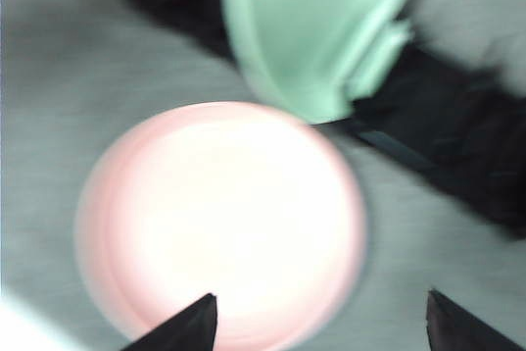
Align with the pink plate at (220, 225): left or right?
left

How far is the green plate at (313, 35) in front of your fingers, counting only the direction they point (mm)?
263

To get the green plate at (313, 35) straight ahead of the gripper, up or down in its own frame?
up

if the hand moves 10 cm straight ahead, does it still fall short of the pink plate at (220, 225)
yes

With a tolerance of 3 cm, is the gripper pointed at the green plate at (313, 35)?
no

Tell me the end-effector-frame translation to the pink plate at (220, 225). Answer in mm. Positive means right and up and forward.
[-84, -81, 232]

